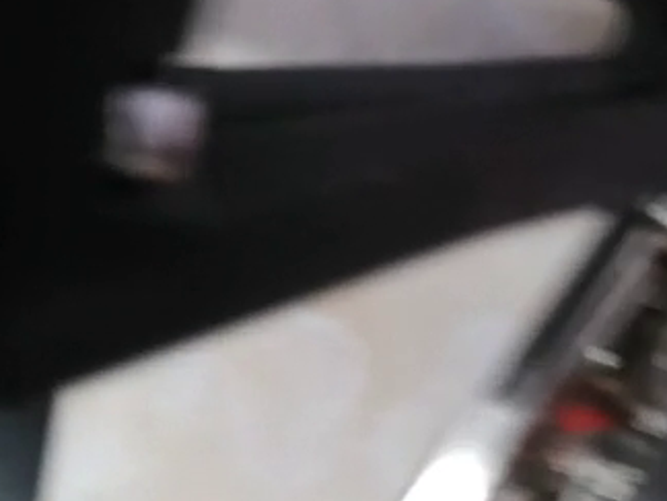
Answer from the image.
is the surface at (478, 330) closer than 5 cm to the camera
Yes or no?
No.
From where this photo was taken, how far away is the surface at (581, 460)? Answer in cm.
Roughly 9.9 cm from the viewpoint.
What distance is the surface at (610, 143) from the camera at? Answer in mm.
Maybe 82 mm.
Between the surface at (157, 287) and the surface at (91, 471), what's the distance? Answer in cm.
I get 8.5 cm.
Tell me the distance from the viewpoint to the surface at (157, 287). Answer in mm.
It's roughly 63 mm from the lens.
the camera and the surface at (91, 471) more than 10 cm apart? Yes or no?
Yes.
